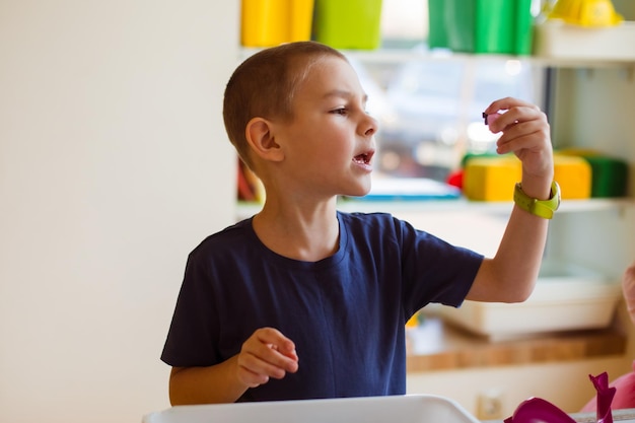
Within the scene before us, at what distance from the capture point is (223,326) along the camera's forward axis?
1.11m

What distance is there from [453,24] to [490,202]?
1.63 ft

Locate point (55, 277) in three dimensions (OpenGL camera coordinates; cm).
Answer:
(-62, -16, -214)

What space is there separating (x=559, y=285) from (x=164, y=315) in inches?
44.4

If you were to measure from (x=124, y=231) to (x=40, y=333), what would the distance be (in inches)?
12.2

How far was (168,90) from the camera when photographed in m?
2.15

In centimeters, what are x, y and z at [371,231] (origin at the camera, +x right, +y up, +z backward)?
(7, -3, -122)

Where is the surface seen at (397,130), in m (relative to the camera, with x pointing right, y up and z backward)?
(0.24, 0.25, -2.77)

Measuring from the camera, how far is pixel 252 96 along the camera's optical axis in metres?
1.19

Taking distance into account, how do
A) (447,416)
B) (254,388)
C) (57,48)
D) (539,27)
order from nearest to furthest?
(447,416)
(254,388)
(57,48)
(539,27)

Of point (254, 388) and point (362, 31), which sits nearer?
point (254, 388)

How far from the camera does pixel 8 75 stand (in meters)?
2.06

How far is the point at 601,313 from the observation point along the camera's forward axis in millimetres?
2666

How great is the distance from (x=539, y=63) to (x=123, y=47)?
3.72 ft

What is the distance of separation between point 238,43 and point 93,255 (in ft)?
2.02

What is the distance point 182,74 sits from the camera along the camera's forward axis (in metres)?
2.16

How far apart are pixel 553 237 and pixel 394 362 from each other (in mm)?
1962

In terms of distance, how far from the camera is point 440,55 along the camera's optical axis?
244cm

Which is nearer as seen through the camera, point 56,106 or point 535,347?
point 56,106

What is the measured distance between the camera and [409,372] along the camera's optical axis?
2.43 m

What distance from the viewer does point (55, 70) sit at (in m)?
2.08

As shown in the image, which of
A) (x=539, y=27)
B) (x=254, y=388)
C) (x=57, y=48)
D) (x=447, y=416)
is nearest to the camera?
(x=447, y=416)

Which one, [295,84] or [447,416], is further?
[295,84]
